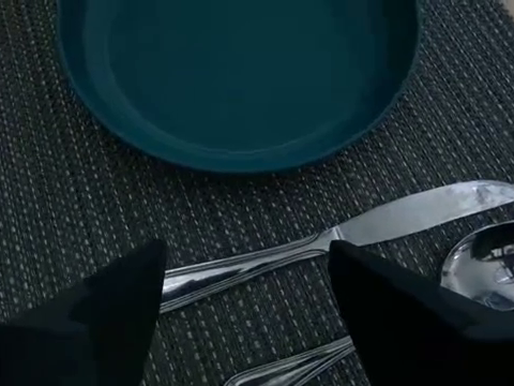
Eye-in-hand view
Ranked by vertical place in the image, with rank 1 nearest the top edge, which of the silver knife @ [428, 208] or the spoon @ [497, 268] has the lower-numbered rank?
A) the silver knife B) the spoon
A
If pixels are streamed from the bottom row upward, does the silver knife @ [428, 208] arrive after the spoon @ [497, 268]?
A) no B) yes
B
If only the left half of the picture were kept, would the spoon @ [497, 268] be cropped out?
A) no B) yes
B
